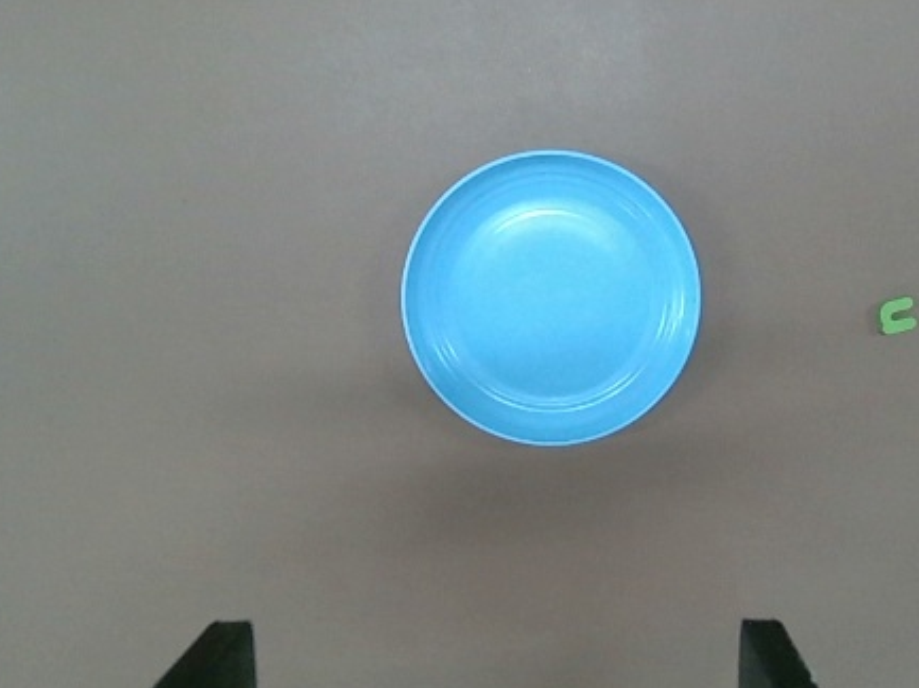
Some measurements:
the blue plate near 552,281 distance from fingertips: 41 centimetres
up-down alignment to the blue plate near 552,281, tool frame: 6 centimetres up
